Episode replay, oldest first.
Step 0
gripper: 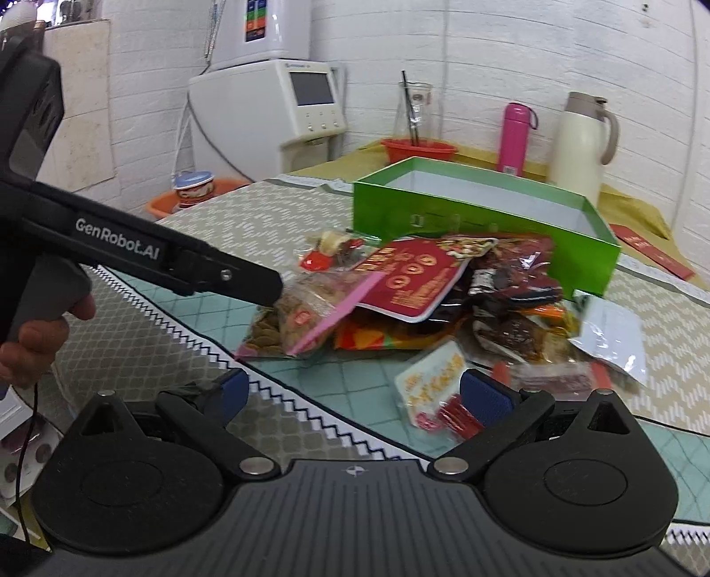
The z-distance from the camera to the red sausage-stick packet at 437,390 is 0.18 meters.
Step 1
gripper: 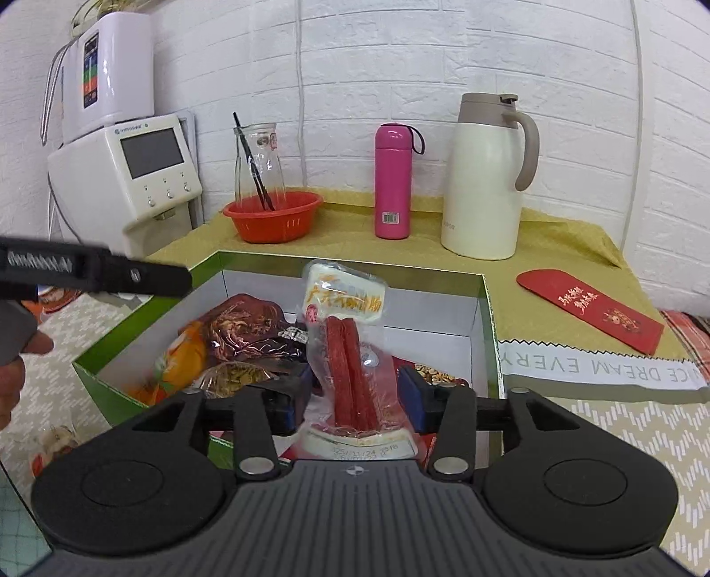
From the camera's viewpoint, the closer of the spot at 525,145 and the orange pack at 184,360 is the orange pack at 184,360.
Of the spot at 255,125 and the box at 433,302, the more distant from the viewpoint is the spot at 255,125.
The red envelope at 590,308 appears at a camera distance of 0.34 meters.
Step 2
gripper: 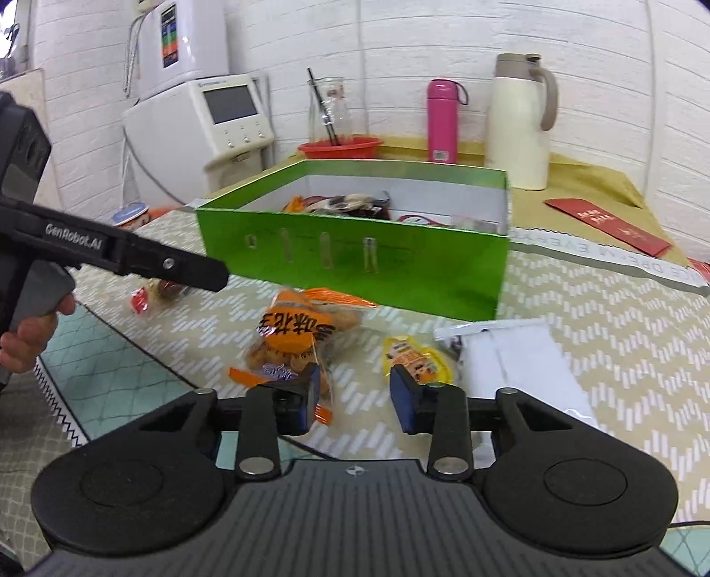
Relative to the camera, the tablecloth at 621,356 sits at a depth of 0.18 meters.
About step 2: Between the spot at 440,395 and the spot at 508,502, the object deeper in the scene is the spot at 440,395.
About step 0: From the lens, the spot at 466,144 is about 0.75 meters away.
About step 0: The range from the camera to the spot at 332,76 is 0.82 meters.
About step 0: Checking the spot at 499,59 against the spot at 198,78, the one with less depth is the spot at 499,59.
